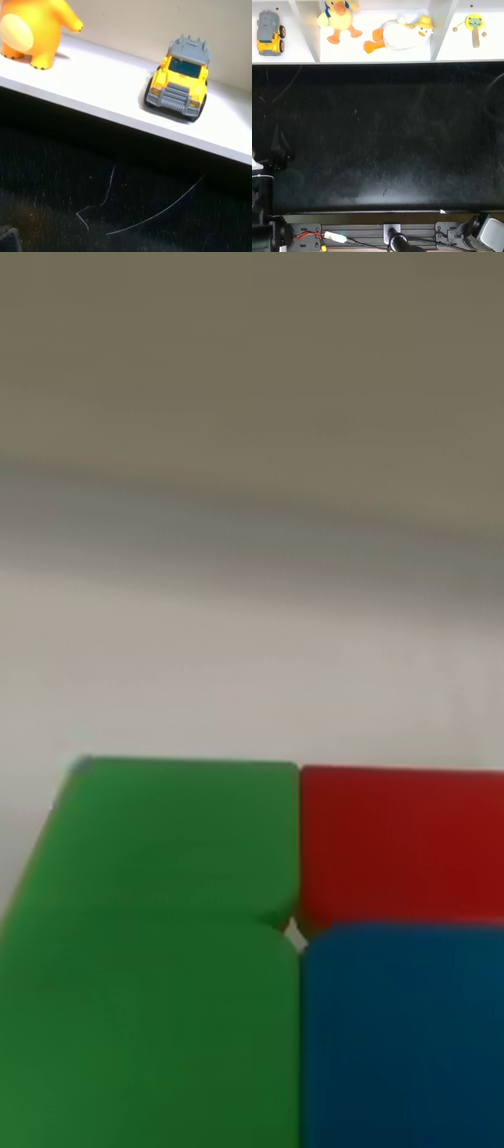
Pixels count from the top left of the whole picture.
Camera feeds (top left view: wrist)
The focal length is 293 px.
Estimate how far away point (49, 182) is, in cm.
32.8
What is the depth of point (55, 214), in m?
0.29
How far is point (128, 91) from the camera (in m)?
0.35
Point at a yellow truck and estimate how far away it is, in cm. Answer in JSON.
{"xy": [179, 78], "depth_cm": 29.3}
